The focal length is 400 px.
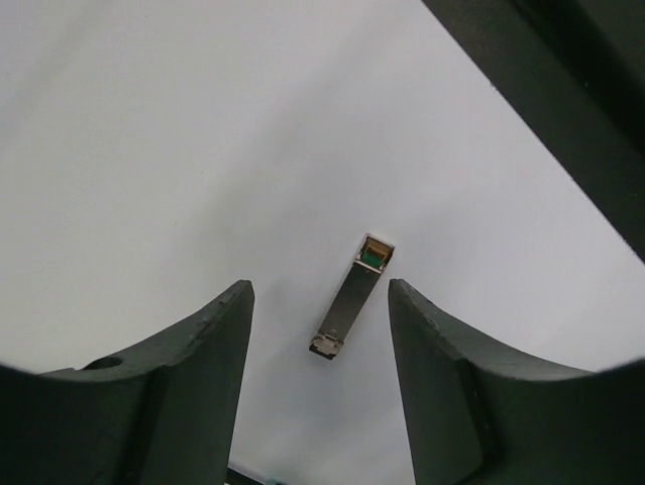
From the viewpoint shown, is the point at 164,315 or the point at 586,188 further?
the point at 164,315

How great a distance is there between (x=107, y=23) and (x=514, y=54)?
159 mm

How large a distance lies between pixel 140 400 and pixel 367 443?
0.547ft

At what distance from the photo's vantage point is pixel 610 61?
0.473 ft

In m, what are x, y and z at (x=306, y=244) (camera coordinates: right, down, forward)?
(-0.007, 0.001, 0.174)

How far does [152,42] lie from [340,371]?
164 mm

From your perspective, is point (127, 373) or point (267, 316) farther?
point (267, 316)

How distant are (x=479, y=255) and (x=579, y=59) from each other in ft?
0.27

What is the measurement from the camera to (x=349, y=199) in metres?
0.17

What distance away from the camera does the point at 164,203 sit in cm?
17.4

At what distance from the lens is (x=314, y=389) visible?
0.19 m

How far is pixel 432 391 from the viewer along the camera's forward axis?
9.2cm

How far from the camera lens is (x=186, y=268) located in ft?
0.59

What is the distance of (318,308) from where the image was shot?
18.1cm

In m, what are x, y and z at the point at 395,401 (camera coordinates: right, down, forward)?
(0.036, 0.078, 0.192)

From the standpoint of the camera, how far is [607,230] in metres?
0.16

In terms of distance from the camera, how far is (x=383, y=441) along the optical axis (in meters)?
0.20

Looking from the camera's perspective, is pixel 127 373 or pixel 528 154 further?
pixel 528 154

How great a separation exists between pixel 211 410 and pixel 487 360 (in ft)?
0.22

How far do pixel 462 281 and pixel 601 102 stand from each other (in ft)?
0.29

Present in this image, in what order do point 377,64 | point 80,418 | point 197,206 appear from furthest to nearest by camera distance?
1. point 197,206
2. point 377,64
3. point 80,418

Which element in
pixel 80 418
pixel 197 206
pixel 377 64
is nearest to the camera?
pixel 80 418

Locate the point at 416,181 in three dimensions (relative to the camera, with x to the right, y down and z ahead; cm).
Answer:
(3.9, -2.5, 16.4)
